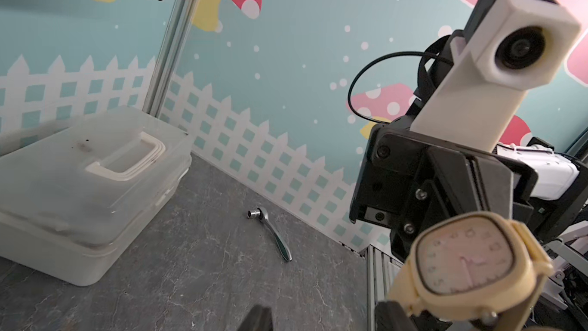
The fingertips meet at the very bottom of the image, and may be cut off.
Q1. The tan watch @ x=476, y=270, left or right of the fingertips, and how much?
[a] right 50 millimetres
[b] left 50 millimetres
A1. a

